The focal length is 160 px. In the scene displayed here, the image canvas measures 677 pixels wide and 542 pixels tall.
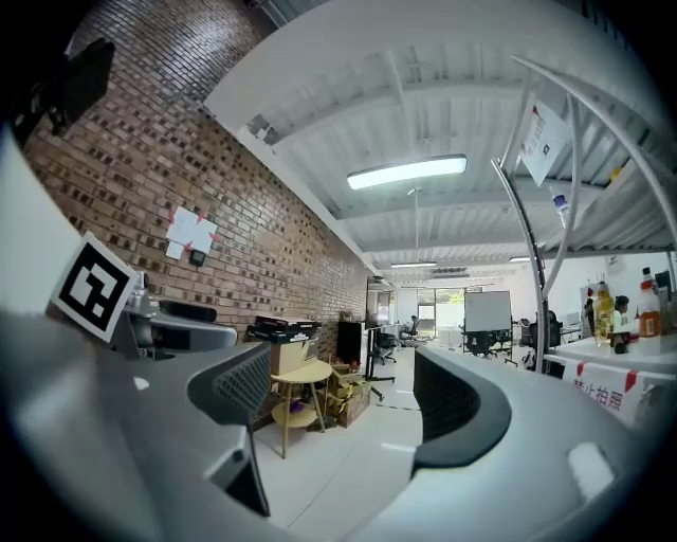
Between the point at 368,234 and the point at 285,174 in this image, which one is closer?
the point at 285,174

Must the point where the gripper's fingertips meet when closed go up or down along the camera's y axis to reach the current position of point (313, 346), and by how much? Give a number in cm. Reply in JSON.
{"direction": "down", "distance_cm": 63.9}

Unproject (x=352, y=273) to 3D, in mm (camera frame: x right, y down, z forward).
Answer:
(242, 96, 3221)

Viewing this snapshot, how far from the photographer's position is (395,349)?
427.1 centimetres

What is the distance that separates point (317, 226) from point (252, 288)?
4.111 feet

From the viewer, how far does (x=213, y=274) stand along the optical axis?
36.19 inches

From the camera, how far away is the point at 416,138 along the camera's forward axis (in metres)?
1.278

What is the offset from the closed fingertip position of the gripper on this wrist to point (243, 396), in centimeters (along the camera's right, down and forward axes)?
(-3.7, 0.5, -5.1)

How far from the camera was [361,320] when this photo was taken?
3.002 meters

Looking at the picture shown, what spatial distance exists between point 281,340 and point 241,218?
3.189ft

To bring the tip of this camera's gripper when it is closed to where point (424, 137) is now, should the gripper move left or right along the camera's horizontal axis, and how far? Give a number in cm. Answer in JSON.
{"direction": "right", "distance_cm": 85.5}

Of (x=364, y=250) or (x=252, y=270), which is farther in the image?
(x=364, y=250)

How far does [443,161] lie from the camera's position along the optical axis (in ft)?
3.606

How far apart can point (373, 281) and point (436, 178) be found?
161.6 centimetres

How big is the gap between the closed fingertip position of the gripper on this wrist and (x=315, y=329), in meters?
1.371

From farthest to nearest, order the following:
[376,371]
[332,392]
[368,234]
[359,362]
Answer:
[368,234], [376,371], [359,362], [332,392]

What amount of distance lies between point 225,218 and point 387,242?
3.355 meters

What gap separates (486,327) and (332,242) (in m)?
3.653

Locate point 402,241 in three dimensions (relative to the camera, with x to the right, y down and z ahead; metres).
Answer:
(1.429, -0.626, 3.558)

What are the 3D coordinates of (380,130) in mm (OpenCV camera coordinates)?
(389, -1362, 1271)

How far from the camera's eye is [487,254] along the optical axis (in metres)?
3.426

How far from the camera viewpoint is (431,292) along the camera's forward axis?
13.141ft

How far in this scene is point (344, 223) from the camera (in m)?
2.995

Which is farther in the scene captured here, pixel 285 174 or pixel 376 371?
pixel 376 371

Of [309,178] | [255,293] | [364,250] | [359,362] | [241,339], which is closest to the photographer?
[241,339]

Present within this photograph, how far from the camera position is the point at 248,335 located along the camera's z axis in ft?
3.696

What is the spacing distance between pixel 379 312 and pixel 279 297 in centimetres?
162.3
